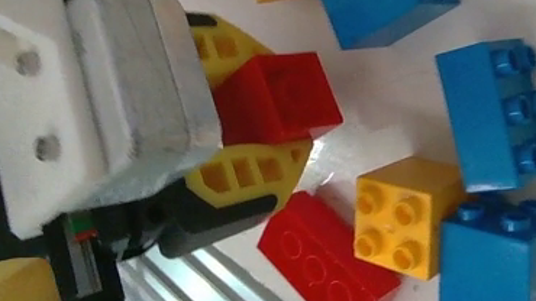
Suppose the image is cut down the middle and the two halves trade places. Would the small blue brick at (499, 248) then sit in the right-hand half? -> No
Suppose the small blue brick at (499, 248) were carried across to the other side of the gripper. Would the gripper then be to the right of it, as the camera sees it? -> Yes
